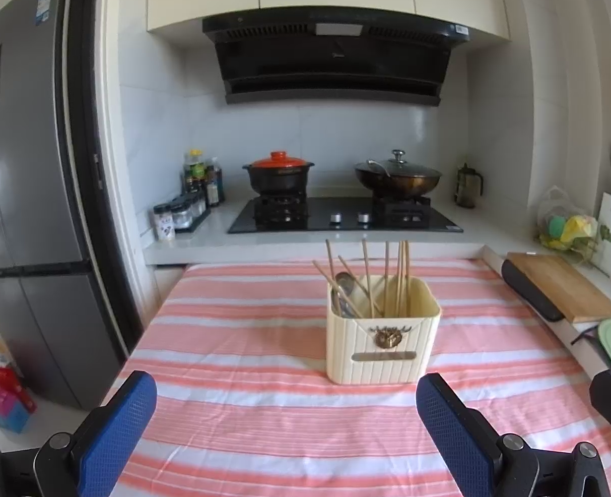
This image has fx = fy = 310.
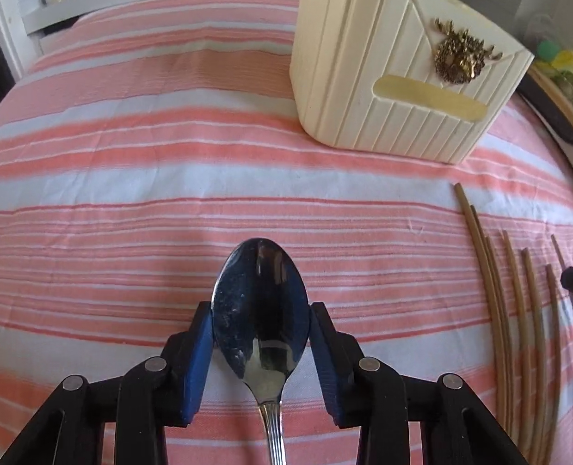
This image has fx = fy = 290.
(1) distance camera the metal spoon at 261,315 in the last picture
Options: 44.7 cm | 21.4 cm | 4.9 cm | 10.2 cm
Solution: 10.2 cm
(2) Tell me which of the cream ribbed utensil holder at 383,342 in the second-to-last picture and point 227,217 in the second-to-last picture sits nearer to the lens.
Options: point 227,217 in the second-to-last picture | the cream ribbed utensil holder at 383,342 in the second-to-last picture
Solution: the cream ribbed utensil holder at 383,342 in the second-to-last picture
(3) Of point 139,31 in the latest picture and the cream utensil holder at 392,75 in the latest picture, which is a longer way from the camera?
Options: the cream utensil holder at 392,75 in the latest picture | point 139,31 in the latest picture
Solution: point 139,31 in the latest picture
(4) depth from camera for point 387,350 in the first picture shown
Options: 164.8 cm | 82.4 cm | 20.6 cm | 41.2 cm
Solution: 41.2 cm
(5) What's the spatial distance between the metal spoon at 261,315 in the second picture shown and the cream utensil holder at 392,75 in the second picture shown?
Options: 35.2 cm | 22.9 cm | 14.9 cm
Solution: 14.9 cm
